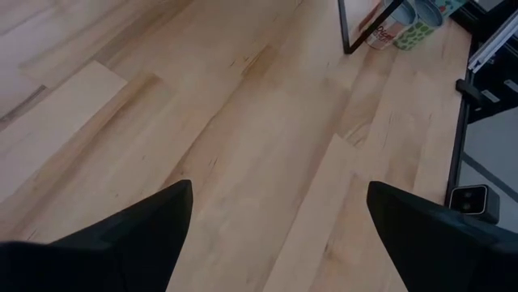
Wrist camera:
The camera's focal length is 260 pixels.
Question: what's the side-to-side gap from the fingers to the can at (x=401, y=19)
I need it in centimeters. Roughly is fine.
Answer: Right: 20 centimeters.

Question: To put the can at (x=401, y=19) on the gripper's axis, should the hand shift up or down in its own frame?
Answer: Up.

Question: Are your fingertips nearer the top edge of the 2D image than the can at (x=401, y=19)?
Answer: No.

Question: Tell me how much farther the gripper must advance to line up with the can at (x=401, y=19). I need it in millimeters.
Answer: 338 millimeters.

